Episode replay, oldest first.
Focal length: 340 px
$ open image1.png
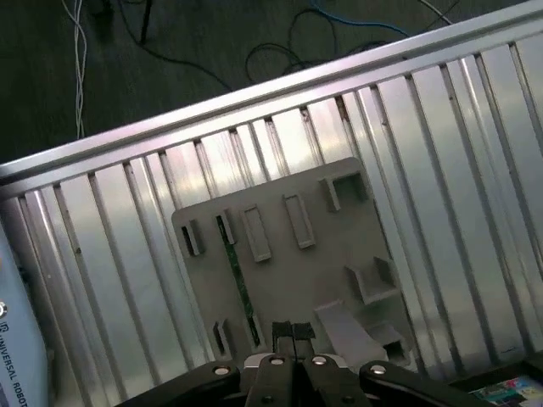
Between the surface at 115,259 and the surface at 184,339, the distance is 11.5 cm.
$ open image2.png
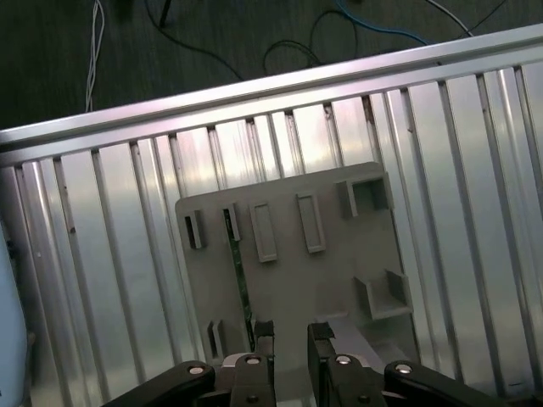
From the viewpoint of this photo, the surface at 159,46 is 117.3 cm away.
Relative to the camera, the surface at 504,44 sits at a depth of 33.7 cm.
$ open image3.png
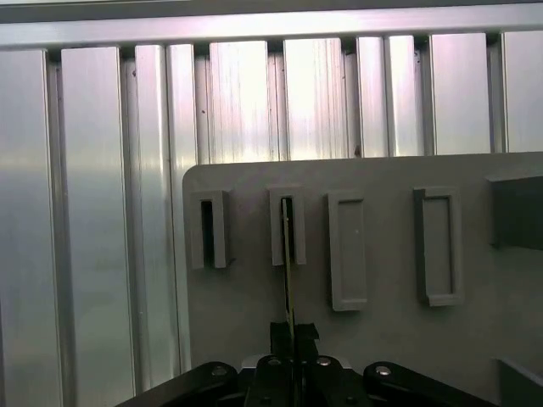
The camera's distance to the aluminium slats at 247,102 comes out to 18.2 cm.
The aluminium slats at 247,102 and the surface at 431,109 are 10.0 cm apart.
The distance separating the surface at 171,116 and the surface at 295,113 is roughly 6.7 cm.
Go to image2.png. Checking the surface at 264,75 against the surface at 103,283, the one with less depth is the surface at 103,283.
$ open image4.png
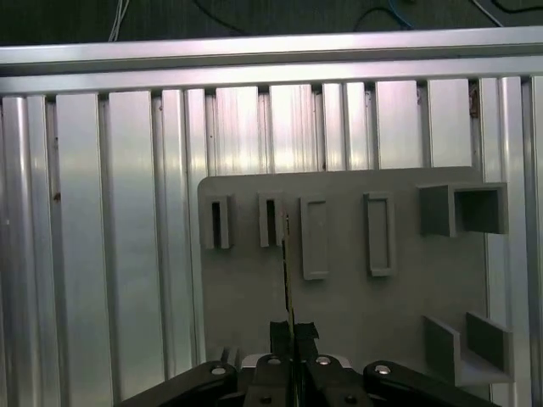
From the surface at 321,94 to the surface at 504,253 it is 18.5 cm.
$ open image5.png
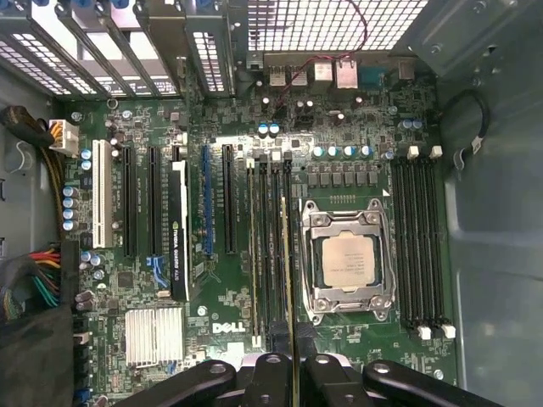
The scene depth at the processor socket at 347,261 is 27.6 cm.
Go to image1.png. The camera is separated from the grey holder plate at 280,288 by 35.4 cm.
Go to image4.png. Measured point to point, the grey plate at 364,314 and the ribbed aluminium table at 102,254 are 19.9 cm apart.
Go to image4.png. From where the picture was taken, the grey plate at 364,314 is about 24.4 cm away.
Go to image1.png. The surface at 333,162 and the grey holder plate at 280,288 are 14.5 cm apart.
